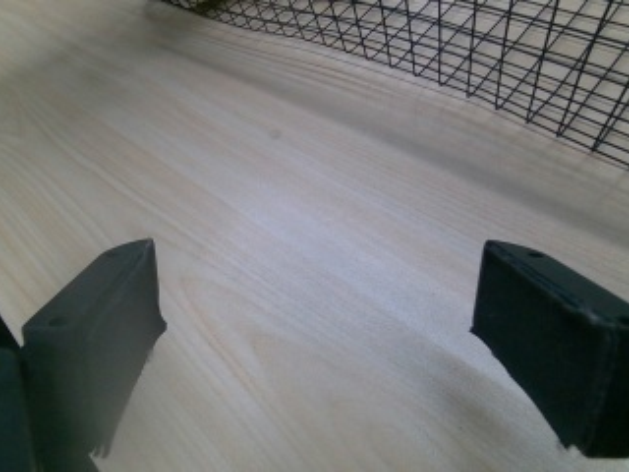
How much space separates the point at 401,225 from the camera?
0.168 meters

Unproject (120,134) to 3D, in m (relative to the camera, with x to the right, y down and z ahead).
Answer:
(-0.112, -0.059, 0.239)

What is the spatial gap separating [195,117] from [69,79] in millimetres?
126

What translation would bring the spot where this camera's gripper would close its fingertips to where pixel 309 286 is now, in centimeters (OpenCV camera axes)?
(-0.1, 1.3, 5.2)

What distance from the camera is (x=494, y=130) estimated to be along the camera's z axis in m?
0.179

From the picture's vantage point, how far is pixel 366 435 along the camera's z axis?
135 mm

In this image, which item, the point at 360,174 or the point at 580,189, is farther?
the point at 360,174

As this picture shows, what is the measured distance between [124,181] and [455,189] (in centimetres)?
16.2

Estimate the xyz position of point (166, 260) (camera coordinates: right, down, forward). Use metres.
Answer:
(-0.067, 0.011, 0.187)

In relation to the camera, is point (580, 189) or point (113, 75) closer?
point (580, 189)

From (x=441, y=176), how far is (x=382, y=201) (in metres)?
0.025

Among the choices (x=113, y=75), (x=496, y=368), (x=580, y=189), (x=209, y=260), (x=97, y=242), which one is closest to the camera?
(x=496, y=368)

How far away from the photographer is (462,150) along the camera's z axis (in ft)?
0.585

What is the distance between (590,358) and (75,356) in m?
0.080

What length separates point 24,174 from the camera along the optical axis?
244mm

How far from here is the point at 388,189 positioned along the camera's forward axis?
177mm

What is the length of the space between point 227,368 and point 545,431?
10.2 cm

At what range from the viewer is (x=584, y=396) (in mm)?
74

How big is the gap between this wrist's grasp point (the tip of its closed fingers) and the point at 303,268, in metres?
0.057

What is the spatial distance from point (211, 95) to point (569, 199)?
179 mm

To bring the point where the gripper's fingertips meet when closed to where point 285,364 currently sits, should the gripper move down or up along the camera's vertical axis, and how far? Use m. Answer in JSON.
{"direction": "down", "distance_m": 0.039}

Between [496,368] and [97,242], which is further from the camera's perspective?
[97,242]

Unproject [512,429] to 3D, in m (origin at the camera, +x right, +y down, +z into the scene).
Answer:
(0.057, 0.056, 0.128)

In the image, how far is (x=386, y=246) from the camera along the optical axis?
16.5 centimetres

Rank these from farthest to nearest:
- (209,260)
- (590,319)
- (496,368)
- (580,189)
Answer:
1. (209,260)
2. (580,189)
3. (496,368)
4. (590,319)

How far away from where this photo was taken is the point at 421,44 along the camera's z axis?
0.205 metres

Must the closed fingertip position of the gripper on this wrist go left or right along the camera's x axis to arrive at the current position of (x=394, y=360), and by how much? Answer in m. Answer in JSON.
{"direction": "right", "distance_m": 0.027}
